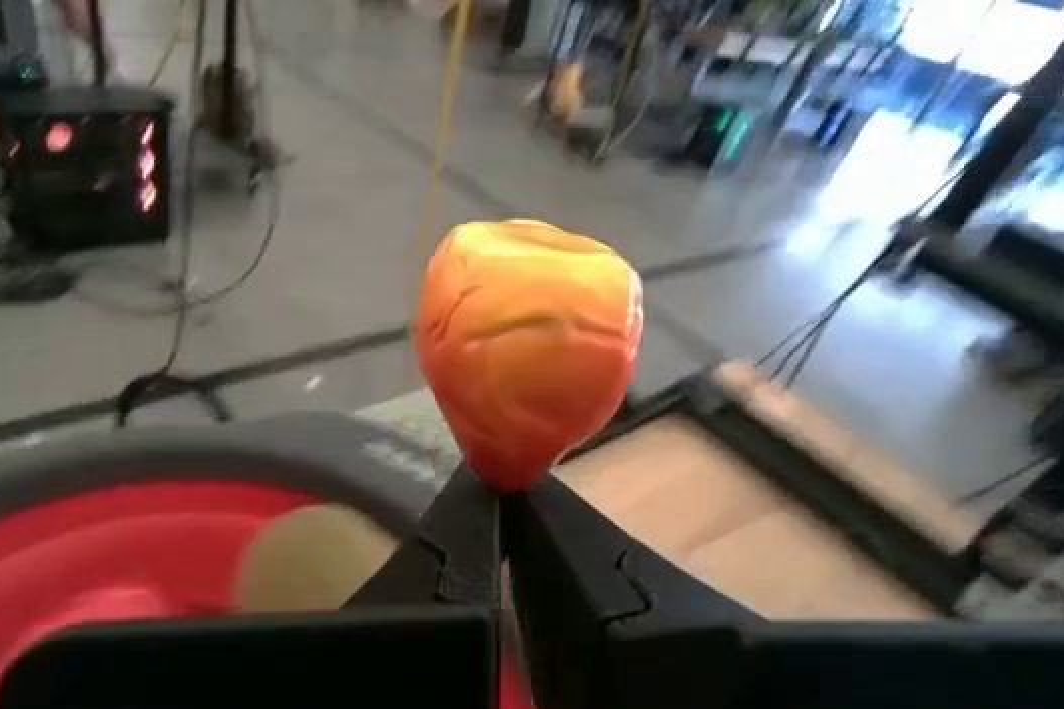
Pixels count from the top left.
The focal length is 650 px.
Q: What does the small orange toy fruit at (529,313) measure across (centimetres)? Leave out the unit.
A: 2.9
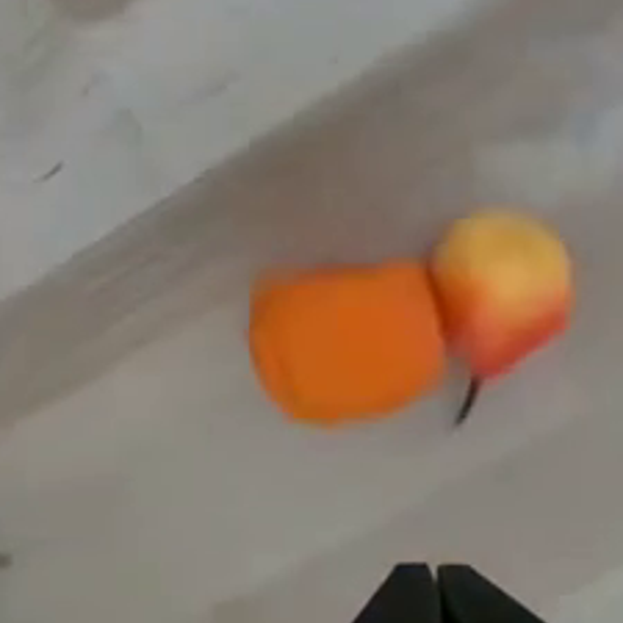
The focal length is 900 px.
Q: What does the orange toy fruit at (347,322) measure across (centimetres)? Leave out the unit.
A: 4.2
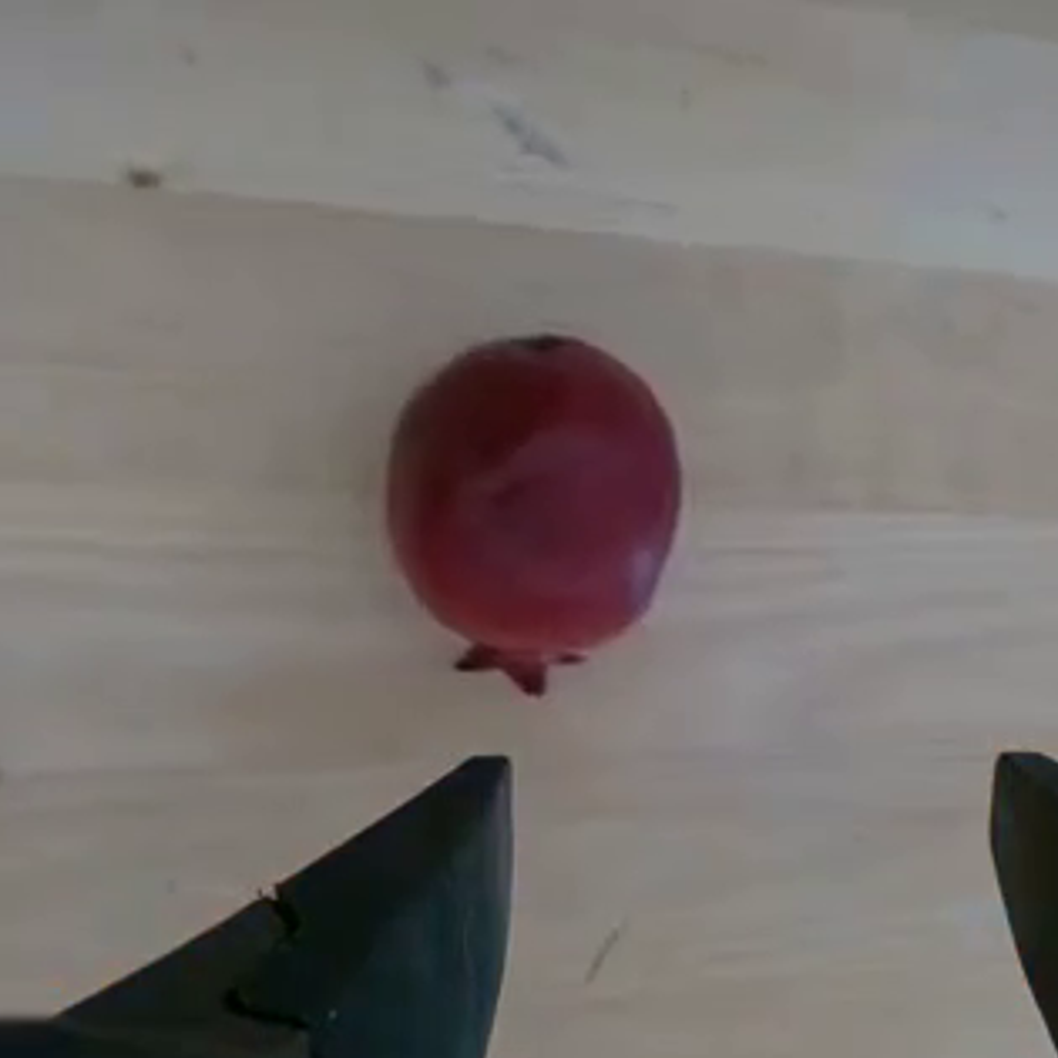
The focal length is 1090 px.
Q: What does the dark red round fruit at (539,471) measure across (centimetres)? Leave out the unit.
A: 4.5
